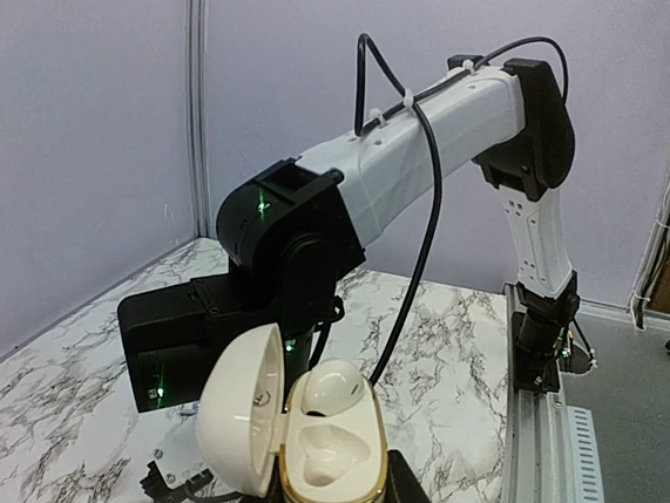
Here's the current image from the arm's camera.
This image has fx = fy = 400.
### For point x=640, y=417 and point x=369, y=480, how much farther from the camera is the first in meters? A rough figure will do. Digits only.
0.34

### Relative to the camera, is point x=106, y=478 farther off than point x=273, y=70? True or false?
false

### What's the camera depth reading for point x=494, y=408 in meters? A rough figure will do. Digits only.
0.45

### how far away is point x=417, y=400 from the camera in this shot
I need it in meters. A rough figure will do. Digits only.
0.46

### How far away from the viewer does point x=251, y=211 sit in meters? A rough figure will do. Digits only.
0.22

